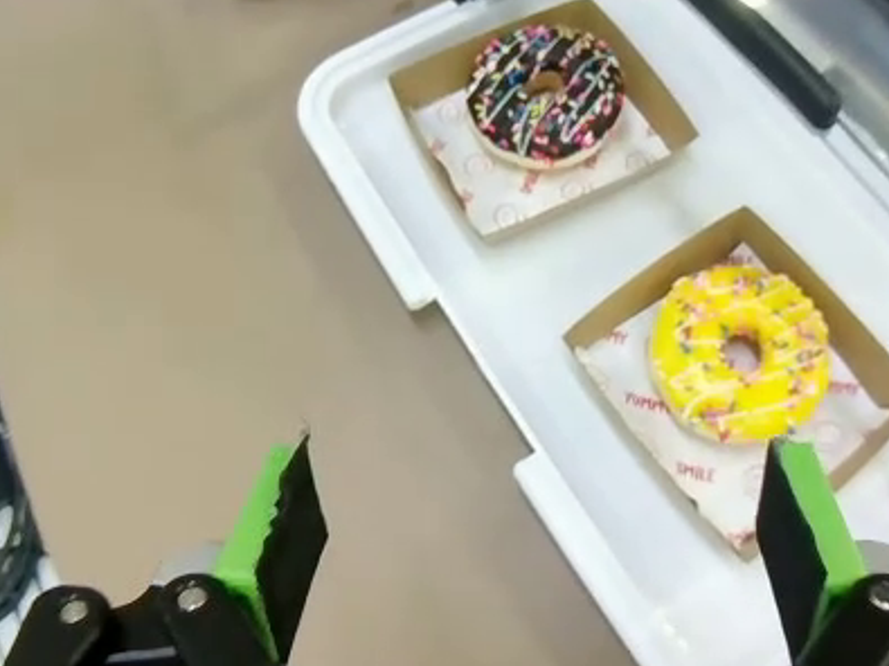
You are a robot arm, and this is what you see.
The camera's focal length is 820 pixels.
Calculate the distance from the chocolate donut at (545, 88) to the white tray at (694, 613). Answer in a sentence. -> The vector from the chocolate donut at (545, 88) to the white tray at (694, 613) has a length of 12.1 inches.
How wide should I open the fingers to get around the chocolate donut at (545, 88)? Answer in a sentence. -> A grasp on the chocolate donut at (545, 88) requires a jaw opening of about 3.5 inches.
